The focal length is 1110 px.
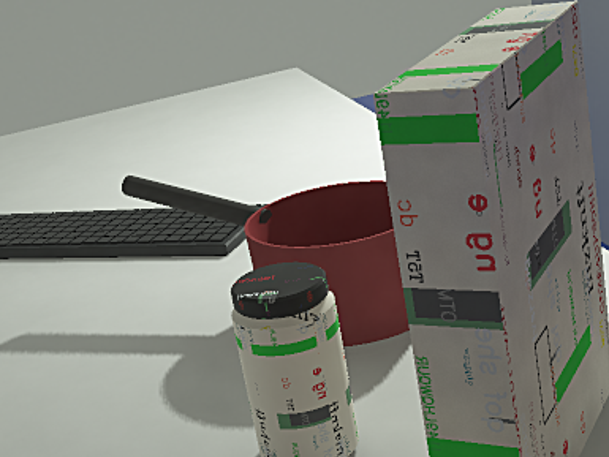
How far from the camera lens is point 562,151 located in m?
0.714

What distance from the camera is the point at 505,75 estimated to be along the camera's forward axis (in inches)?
24.29

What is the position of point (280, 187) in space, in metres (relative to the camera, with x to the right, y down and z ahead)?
(-0.031, -0.053, 1.438)

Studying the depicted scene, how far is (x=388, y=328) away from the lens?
0.967 m

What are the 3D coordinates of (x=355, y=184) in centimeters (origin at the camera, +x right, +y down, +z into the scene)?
(4.9, -4.3, 108.7)

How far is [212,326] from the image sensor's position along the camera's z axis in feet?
3.459

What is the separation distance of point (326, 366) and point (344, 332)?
0.202 meters

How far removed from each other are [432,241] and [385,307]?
34.8 centimetres

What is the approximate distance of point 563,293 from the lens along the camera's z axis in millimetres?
720

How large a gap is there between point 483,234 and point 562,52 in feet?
0.566

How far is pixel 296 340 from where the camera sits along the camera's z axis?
746 mm

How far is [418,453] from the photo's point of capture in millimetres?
790

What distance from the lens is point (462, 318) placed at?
0.627m
